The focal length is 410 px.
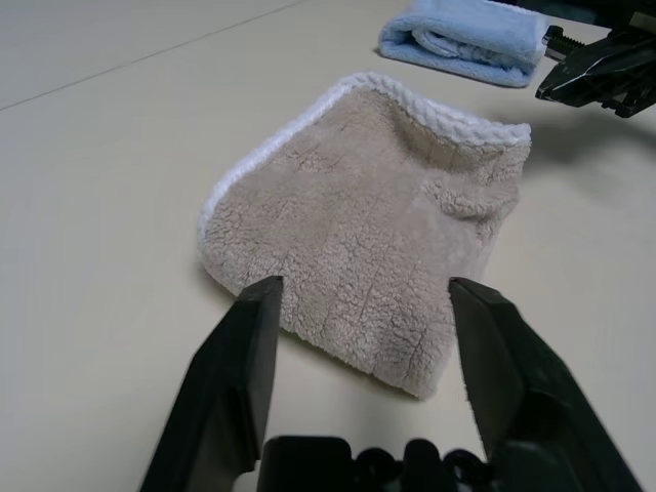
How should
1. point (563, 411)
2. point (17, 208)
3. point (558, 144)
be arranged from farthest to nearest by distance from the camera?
point (558, 144), point (17, 208), point (563, 411)

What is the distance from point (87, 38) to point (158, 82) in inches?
5.59

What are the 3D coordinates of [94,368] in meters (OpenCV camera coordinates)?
(-0.103, 0.051, 0.178)

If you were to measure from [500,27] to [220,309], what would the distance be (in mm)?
397

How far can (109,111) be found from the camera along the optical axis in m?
0.331

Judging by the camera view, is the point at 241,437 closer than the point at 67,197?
Yes

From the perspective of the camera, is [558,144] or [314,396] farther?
[558,144]

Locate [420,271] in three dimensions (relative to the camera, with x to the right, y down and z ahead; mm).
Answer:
(42, 8, 181)

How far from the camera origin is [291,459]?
0.060 meters

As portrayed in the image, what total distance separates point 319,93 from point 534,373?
35.1 centimetres

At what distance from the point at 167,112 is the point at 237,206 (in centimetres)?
19.7

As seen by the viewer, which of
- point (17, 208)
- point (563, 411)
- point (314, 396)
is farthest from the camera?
point (17, 208)

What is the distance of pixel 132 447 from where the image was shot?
15.6 centimetres

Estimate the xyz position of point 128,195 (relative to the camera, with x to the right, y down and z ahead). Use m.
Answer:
(-0.128, -0.037, 0.260)

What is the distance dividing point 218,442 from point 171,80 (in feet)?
1.266

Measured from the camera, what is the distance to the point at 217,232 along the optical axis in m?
0.188

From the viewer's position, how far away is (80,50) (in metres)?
0.409

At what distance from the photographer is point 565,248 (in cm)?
25.2

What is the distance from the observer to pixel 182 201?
259 mm

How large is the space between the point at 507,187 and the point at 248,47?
1.133 feet

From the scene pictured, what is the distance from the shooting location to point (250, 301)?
9.4 cm

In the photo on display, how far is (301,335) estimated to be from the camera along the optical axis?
0.184 metres

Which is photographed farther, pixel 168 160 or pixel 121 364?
pixel 168 160
